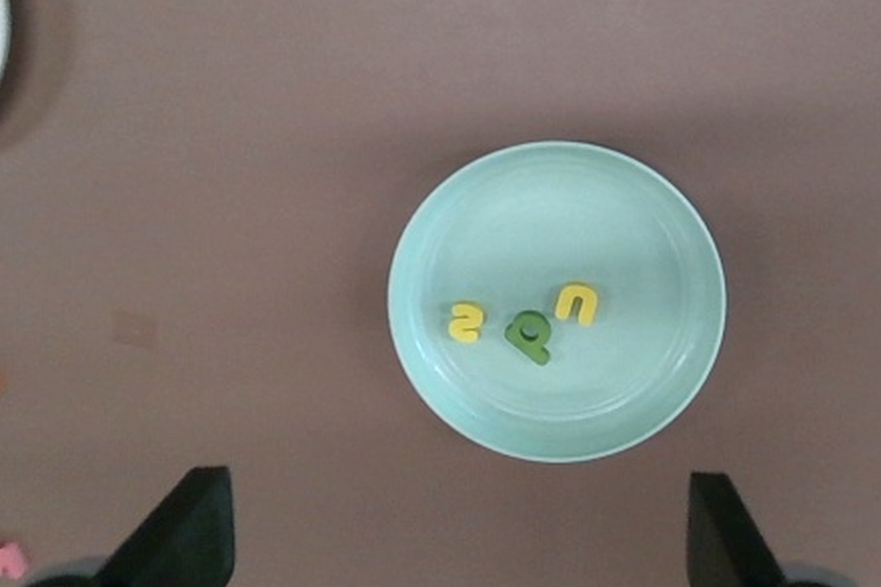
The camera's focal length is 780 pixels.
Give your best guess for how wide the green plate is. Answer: about 0.198 m
